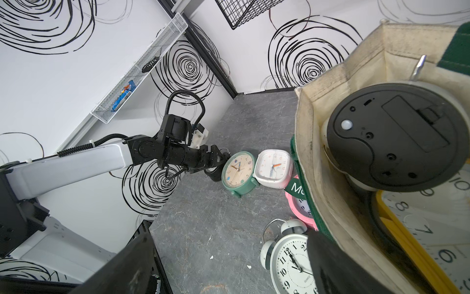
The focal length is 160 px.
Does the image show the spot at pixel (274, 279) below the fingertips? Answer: Yes.
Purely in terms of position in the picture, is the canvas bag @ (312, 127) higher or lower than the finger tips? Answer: Higher.
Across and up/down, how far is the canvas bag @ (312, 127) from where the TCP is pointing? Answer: Right by 10.9 cm, up by 1.1 cm.
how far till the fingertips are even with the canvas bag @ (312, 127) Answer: 14.5 cm.
